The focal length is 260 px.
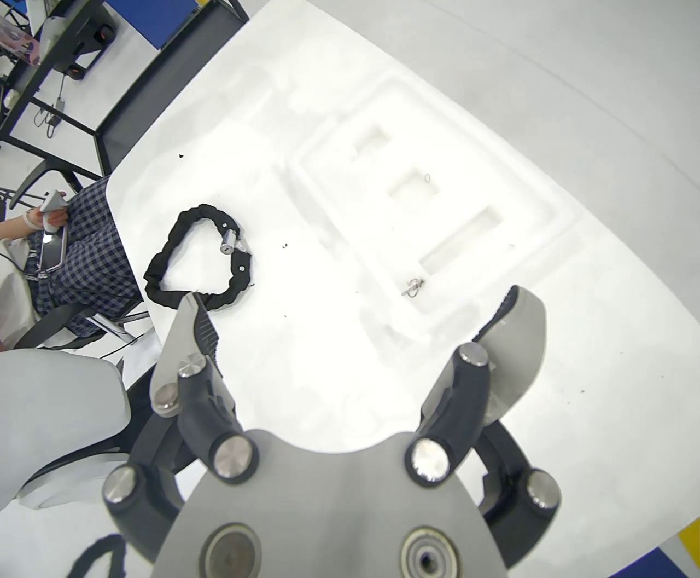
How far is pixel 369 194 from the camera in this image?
33.8cm

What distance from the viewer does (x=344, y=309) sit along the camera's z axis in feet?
1.169

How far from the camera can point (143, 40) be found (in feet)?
6.262

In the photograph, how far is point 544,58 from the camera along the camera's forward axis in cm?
89.3

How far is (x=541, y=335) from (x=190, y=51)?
140.1 centimetres

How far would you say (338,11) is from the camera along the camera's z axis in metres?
1.282

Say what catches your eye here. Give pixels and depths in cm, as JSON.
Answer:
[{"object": "foam tray", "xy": [552, 219], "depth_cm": 26.2}, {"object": "key", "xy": [414, 286], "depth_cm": 30.0}]

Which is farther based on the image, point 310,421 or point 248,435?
point 310,421

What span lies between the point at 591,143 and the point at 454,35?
716 mm

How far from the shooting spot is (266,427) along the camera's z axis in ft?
1.210

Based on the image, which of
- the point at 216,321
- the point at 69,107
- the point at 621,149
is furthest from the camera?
the point at 69,107

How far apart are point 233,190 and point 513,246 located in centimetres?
43.7

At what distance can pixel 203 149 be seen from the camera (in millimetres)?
502

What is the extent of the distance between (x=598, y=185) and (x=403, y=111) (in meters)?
0.845

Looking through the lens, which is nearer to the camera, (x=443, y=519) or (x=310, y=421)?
(x=443, y=519)

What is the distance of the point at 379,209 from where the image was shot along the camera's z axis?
33.0 cm

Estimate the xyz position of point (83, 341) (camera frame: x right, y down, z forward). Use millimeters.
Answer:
(-843, 202, 786)

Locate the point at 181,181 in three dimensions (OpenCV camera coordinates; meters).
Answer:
(-0.328, -0.190, 0.508)
